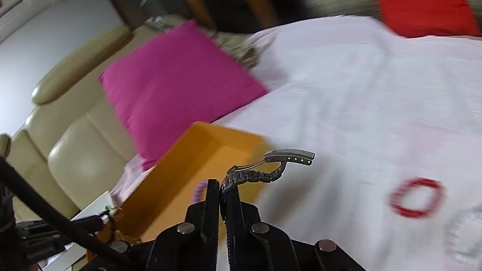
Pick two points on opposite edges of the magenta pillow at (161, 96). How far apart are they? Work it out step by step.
True size: about 35.7 cm
Edges: (121, 122), (226, 54)
Size in pixels = sqrt((226 - 121)^2 + (122 - 54)^2) = 125 px
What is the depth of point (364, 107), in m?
0.314
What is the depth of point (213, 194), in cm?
11.0
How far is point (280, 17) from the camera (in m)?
0.873
